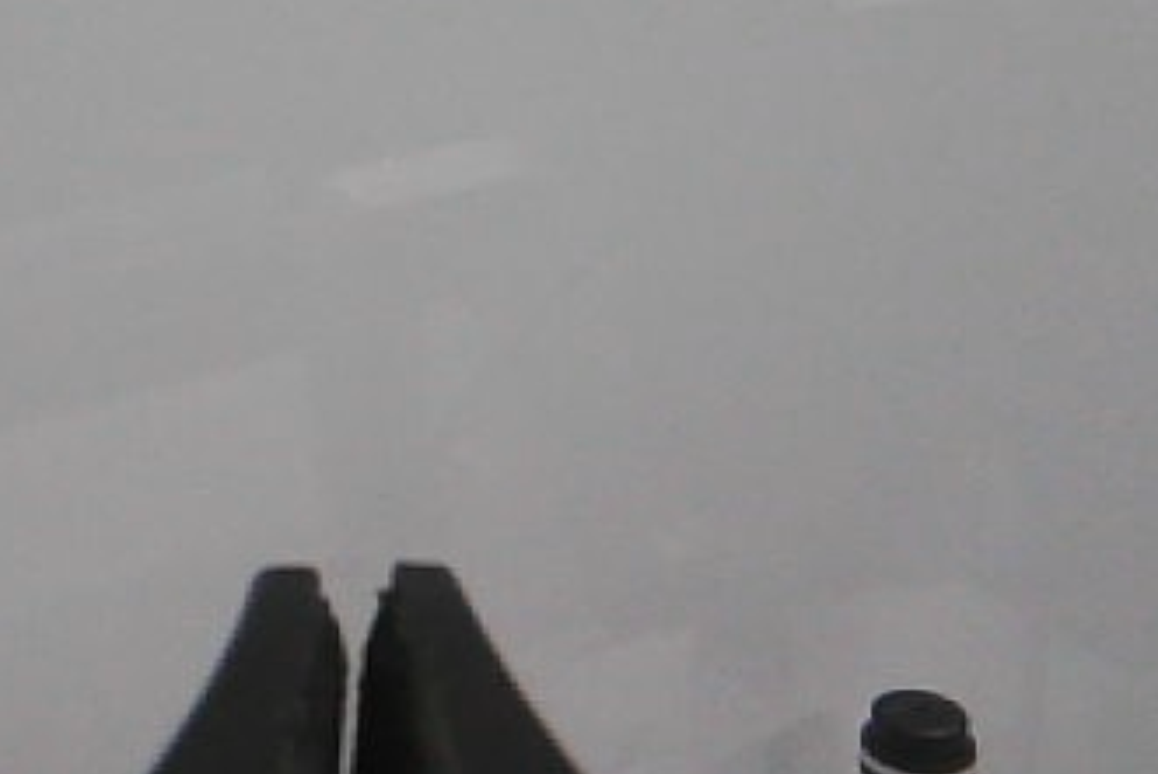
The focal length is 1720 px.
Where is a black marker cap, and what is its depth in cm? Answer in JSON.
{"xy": [921, 733], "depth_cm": 23.1}
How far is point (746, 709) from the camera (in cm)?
24.2
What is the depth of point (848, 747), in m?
0.254
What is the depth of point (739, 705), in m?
0.241
